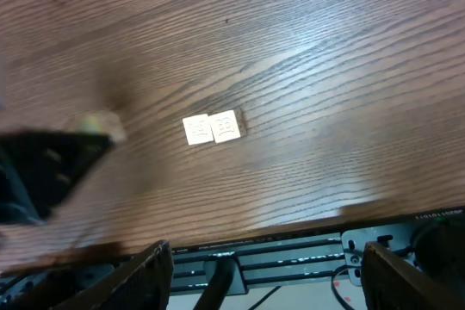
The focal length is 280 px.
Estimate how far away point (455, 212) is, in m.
0.29
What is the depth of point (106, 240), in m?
0.41
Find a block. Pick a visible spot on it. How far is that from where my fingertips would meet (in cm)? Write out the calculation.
Where the fingertips would meet: at (264, 256), depth: about 9.5 cm
Block: at (195, 123), depth: about 30.7 cm
Forward = object depth - fingertip depth = 30.7 - 9.5 = 21.2 cm
Right of the fingertips: about -7.6 cm
Down from the fingertips: about -6.8 cm
Total distance = sqrt(forward^2 + right^2 + down^2) = sqrt(21.2^2 + (-7.6)^2 + (-6.8)^2) = 23.5 cm
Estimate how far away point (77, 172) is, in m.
0.24
